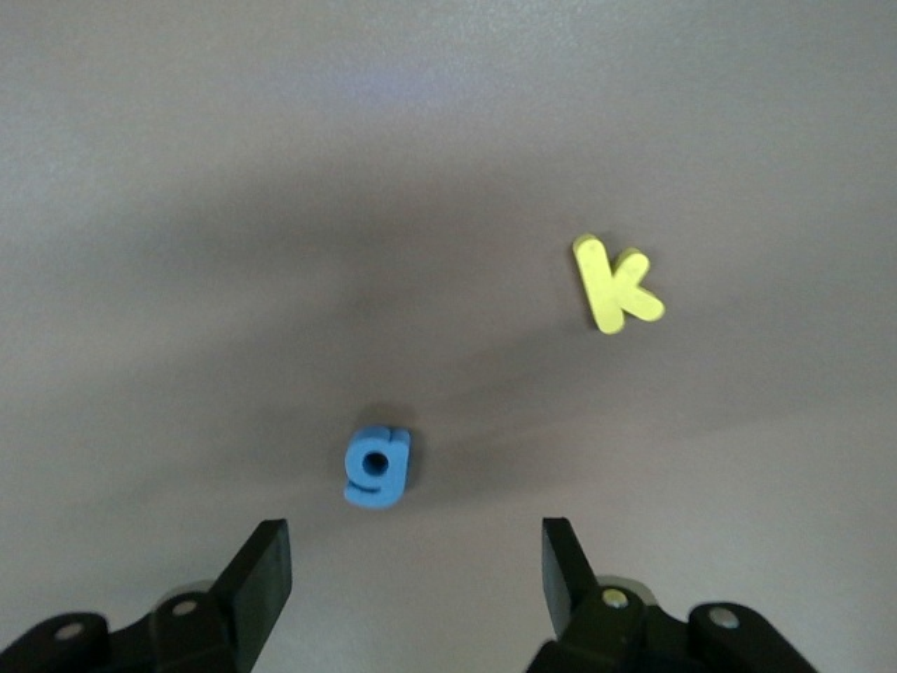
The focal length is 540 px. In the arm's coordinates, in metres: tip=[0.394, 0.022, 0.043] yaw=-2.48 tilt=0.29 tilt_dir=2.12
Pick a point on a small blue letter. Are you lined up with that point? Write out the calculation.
Small blue letter: at (379, 454)
Spot straight below the gripper: (426, 444)
Gap right in the picture ≈ -0.018 m
Gap up in the picture ≈ -0.004 m
Picture right, in the arm's axes = (cos(yaw), sin(yaw)) = (cos(-2.48), sin(-2.48)) = (-0.789, -0.614)
Picture up, in the arm's axes = (-sin(yaw), cos(yaw)) = (0.614, -0.789)
Move = gap right × picture right + gap up × picture up = -0.018 × (-0.789, -0.614) + (-0.004) × (0.614, -0.789) = (0.012, 0.014) m
New position = tip + move = (0.394, 0.022) + (0.012, 0.014) = (0.406, 0.036) m
Length of the move = √(0.012² + 0.014²) = 0.018 m
Lined up (within 0.02 m)? 0.018 < 0.02, so yes
